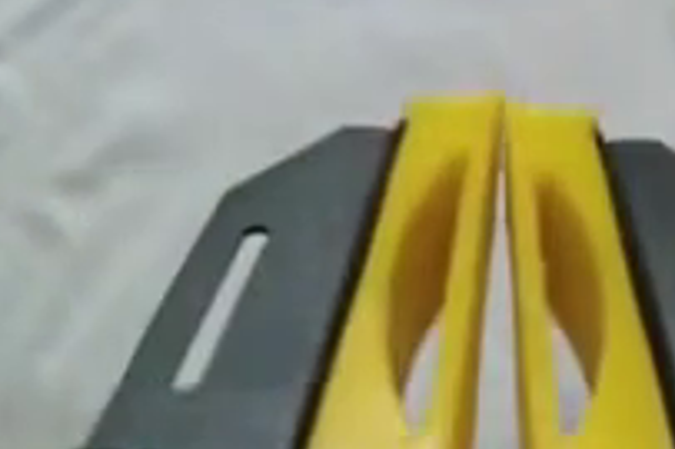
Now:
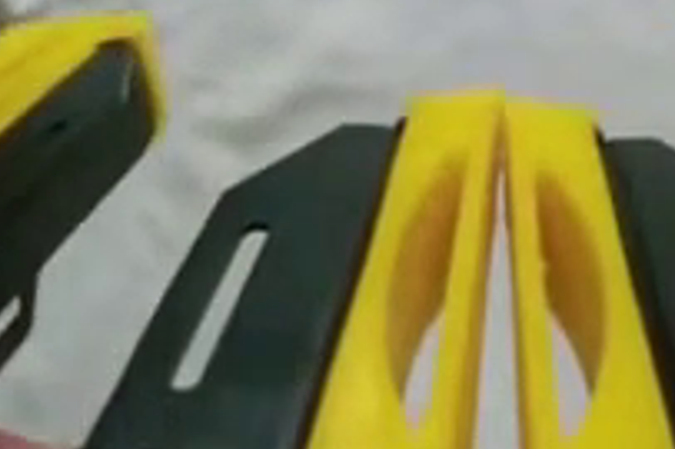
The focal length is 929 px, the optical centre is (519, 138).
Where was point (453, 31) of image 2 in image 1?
[212, 91]
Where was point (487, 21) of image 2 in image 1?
[233, 81]
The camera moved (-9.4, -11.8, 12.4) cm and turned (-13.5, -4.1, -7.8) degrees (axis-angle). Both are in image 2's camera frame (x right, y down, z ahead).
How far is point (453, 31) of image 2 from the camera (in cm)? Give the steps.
Match in image 1: (212, 91)
Lens distortion: too large to triangulate
Estimated depth ~ 35.3 cm
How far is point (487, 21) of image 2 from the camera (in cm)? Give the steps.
Match in image 1: (233, 81)
Lens distortion: too large to triangulate
Estimated depth ~ 35.1 cm
